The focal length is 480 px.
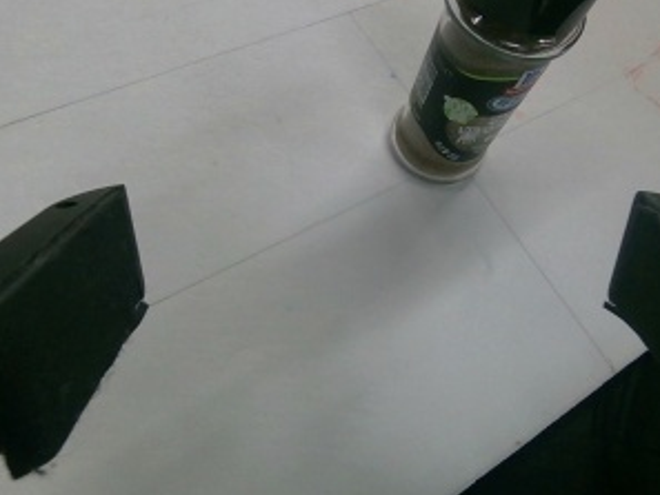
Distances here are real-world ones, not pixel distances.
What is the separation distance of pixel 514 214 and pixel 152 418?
0.513 ft

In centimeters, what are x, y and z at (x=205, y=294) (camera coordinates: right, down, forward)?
(-4.3, 1.6, 16.9)

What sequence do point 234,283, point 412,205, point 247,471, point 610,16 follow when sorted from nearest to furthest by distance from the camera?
point 247,471 → point 234,283 → point 412,205 → point 610,16

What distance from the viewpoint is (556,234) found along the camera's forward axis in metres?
0.198

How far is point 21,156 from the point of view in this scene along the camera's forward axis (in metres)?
0.180

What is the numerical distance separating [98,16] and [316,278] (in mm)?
152

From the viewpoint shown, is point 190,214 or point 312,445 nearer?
point 312,445

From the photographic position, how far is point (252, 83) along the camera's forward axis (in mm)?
208

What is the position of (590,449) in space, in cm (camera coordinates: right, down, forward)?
(9.1, 7.1, 16.5)

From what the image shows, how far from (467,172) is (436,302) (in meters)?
0.057

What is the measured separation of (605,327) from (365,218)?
0.339 ft

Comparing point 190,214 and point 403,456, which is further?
point 190,214

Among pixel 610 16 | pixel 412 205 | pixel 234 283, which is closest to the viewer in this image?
pixel 234 283

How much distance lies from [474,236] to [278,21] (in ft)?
0.441

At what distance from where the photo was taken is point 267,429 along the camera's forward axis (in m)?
0.154

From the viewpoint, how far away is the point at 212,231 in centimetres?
17.9

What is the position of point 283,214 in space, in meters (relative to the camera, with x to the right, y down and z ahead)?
(-0.018, -0.013, 0.185)

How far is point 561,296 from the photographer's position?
0.613ft

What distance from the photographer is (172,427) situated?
0.151 meters

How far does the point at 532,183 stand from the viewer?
20.6 centimetres

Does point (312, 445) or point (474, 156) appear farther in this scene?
point (474, 156)

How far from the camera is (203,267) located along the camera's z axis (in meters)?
0.173

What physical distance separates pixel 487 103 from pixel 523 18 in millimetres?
32
